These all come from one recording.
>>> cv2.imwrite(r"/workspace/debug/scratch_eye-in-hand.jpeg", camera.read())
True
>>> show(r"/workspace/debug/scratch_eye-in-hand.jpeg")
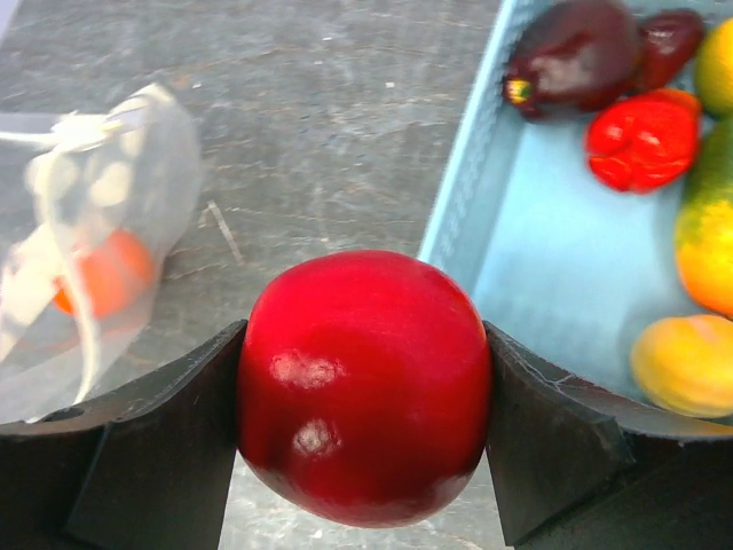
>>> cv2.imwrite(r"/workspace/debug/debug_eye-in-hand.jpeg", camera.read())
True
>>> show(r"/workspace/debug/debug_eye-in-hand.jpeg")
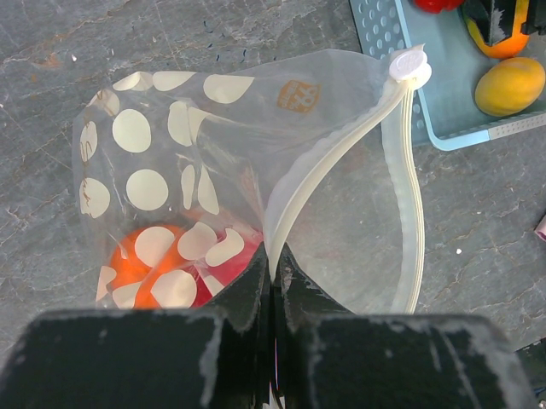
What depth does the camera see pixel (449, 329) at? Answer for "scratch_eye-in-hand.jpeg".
11.1 cm

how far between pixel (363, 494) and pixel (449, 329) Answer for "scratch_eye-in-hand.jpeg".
4.3 cm

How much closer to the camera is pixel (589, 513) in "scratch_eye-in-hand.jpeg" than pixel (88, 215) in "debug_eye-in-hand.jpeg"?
22.5 cm

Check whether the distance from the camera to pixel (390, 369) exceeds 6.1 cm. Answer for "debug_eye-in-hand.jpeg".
no

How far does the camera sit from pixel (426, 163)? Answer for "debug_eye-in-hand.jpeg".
38.7 cm

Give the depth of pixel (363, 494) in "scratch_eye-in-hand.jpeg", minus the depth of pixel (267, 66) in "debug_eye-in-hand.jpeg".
-23.7 cm

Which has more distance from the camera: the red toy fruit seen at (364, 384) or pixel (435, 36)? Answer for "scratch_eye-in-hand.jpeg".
pixel (435, 36)

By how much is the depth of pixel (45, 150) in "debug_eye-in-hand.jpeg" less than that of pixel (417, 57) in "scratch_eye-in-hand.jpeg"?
8.6 cm

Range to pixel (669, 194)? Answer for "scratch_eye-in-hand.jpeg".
30.7 cm

